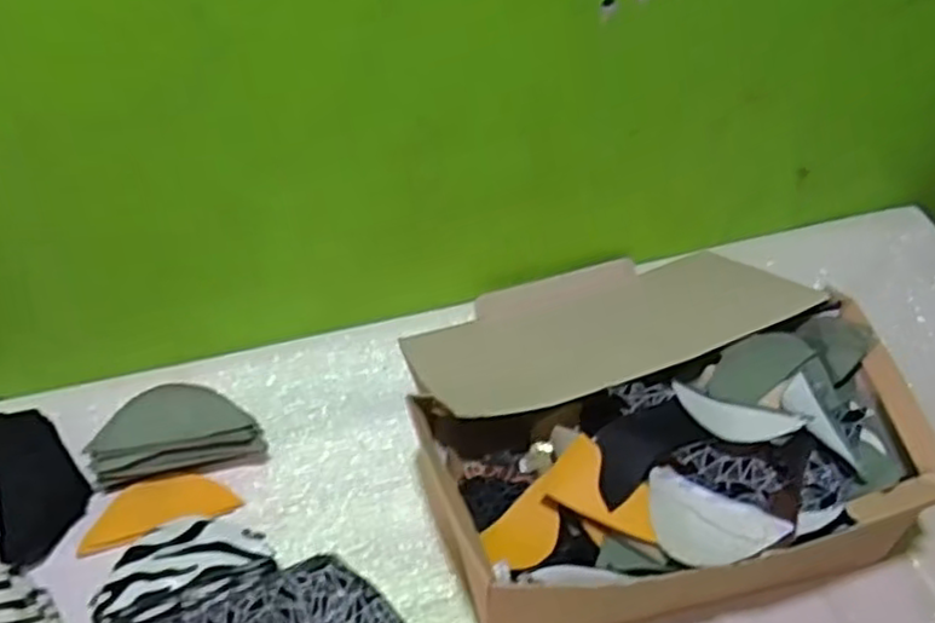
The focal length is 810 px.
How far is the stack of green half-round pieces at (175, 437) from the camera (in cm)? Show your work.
Endpoints: (84, 453), (253, 416)
Physical size ≈ 13.4 cm
Apparent size = √((253 - 84)² + (453 - 416)²) = 173 px
Distance from the camera = focal length · physical size / apparent size = 810 · 13.4 / 173 = 62.7 cm
